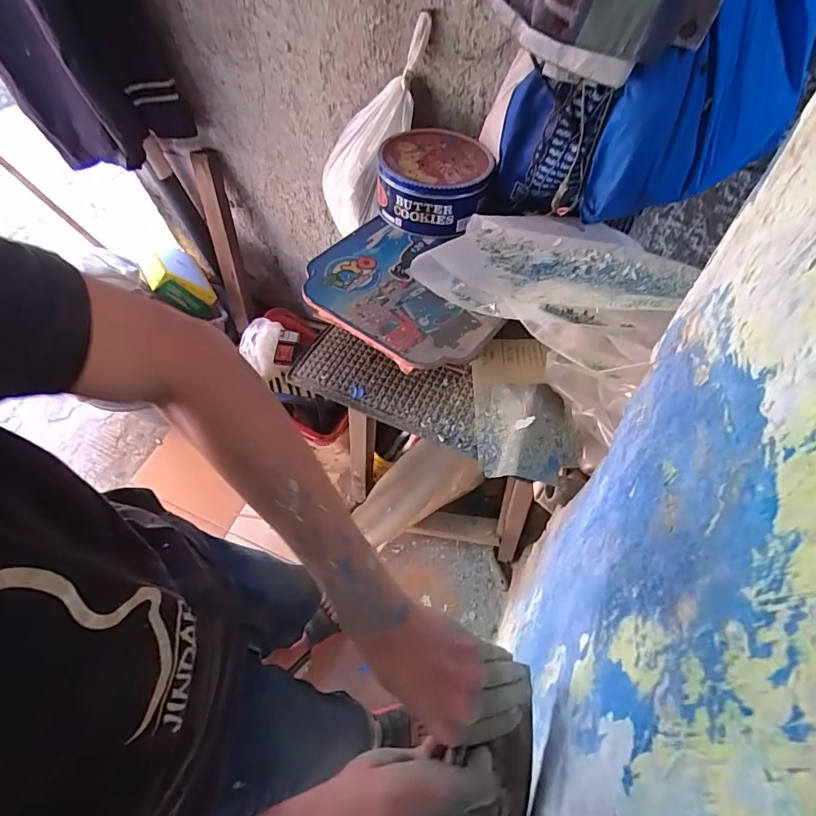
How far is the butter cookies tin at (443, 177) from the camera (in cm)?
75.5
